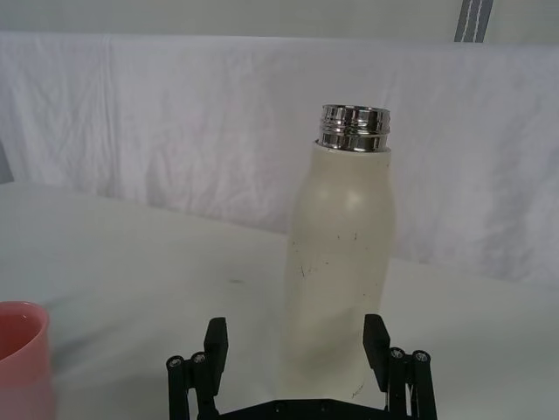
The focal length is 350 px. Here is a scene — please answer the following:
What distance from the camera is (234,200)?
65.9 centimetres

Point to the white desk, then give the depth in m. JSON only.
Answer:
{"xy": [132, 263], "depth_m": 0.464}

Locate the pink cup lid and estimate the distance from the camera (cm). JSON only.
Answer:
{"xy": [22, 359], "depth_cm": 19.8}

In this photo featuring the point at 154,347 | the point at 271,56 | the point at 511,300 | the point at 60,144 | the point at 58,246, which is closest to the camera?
the point at 154,347

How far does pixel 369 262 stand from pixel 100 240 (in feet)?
1.515

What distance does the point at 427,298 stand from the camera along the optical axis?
430 millimetres

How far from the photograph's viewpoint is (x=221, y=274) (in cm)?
45.4

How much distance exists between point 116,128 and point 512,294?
2.448ft

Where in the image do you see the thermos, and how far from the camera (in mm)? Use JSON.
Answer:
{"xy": [340, 263], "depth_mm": 198}

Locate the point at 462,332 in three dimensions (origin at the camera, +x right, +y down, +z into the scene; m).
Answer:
(0.196, 0.127, 0.370)

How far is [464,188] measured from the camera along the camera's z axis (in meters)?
0.518

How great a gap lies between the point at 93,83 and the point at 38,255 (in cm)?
39.1

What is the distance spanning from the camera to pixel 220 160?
64.3cm

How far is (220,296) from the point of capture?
40.6 cm

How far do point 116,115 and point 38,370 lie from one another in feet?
1.943

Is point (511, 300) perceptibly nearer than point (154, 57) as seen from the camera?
Yes

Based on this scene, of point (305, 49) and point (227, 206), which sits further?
point (227, 206)

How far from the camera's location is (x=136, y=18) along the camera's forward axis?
2.782 feet

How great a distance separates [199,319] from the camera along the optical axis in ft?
1.195

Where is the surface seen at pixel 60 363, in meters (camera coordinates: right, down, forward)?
(-0.193, 0.129, 0.296)
